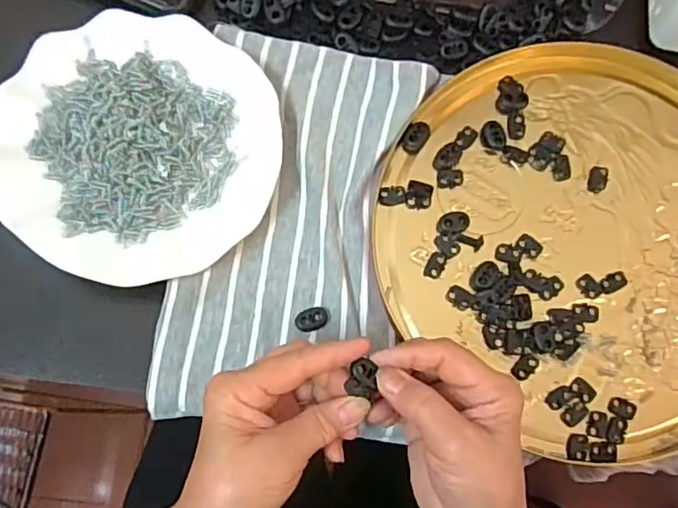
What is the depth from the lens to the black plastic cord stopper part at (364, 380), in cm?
33.5
